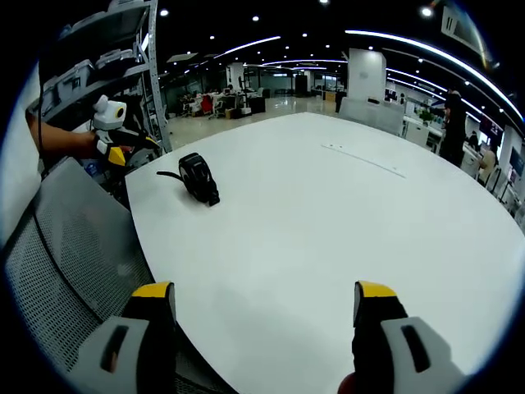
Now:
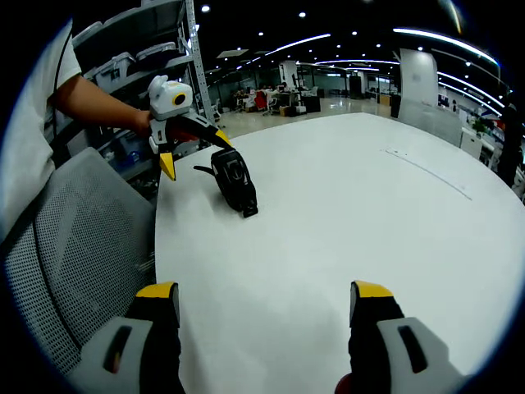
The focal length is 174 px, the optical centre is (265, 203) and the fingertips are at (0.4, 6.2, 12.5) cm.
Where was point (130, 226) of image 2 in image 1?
[113, 225]
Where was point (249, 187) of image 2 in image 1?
[211, 183]
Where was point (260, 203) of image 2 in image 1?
[221, 195]
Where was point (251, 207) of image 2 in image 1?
[214, 198]
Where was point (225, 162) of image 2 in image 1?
[192, 165]
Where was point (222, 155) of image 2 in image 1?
[189, 159]
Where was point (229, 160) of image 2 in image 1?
[195, 162]
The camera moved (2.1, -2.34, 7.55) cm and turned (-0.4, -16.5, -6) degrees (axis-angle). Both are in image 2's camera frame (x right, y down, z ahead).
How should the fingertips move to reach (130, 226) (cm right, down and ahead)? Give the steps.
Match in image 1: (113, 225)
Lens distortion: too large to triangulate
Estimated depth ≈ 22.8 cm
Right of the camera ≈ -23.0 cm
Down from the camera ≈ 3.9 cm
From the fingertips = (right, down, depth) - fingertips = (-23.0, 3.9, 22.8) - (0.4, 6.2, 12.5) = (-23.4, -2.3, 10.3) cm
If I closed now, would that point be between the fingertips? no
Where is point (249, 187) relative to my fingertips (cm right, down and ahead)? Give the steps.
Match in image 1: (211, 183)
Lens distortion: too large to triangulate
Estimated depth ≈ 25.7 cm
Right of the camera = (x - centre x) · depth / focal length = (249 - 265) · 25.7 / 174 = -2.4 cm
Down from the camera = (y - centre y) · depth / focal length = (187 - 203) · 25.7 / 174 = -2.4 cm
From the fingertips = (right, down, depth) - fingertips = (-2.4, -2.4, 25.7) - (0.4, 6.2, 12.5) = (-2.8, -8.6, 13.2) cm
If I closed now, would that point be between the fingertips? no
